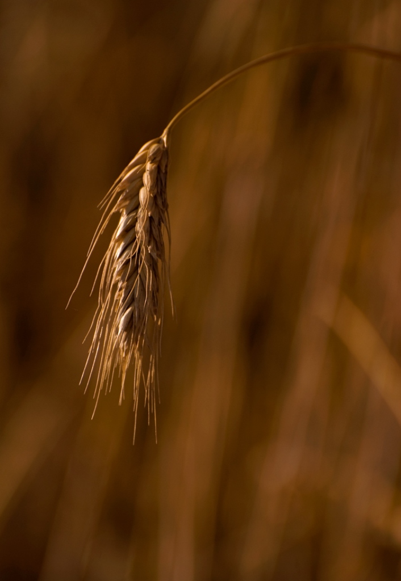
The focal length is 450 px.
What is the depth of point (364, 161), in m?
0.224
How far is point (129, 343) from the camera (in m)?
0.161
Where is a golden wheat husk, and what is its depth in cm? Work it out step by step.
Position in the image: (145, 251)
Edges: (96, 396), (276, 51)
Span in pixels = sqrt((276 - 96)**2 + (396 - 51)**2) = 389 px
Physical span ~ 14.0 cm
Depth = focal length * physical span / span in pixels = 450 * 14.0 / 389 = 16.2 cm
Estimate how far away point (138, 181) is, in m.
0.161
